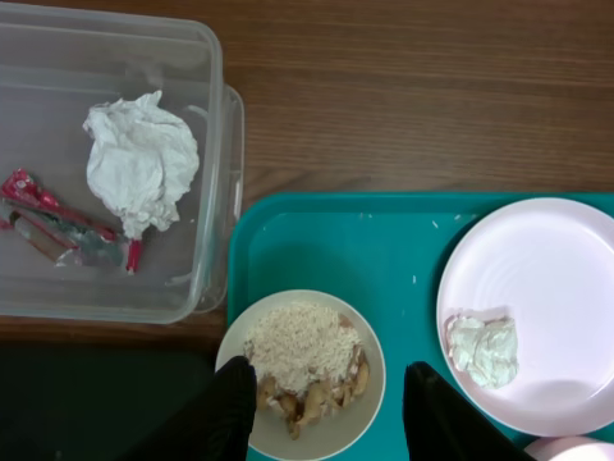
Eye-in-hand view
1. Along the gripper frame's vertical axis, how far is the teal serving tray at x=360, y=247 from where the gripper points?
9.2 cm down.
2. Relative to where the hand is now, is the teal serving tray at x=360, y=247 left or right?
Right.
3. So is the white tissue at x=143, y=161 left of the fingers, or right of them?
Left.
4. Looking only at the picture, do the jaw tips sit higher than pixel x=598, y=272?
No.
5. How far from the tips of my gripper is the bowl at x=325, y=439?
About 23.6 cm.
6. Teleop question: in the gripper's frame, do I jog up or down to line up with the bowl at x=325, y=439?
Down.
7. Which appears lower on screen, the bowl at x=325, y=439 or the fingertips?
The bowl at x=325, y=439.
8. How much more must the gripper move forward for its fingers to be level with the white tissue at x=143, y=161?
About 22.8 cm.
